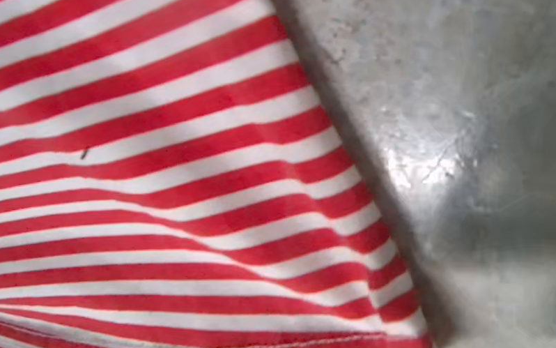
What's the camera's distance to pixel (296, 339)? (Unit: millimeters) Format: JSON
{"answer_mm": 147}
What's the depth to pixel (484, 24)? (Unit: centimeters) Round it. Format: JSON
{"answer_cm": 7}
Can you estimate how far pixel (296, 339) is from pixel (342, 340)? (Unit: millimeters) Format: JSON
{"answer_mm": 18}
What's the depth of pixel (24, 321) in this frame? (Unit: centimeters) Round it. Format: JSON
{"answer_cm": 25}
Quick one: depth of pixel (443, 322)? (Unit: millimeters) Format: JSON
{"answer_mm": 113}
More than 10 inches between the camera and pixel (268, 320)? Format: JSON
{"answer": false}
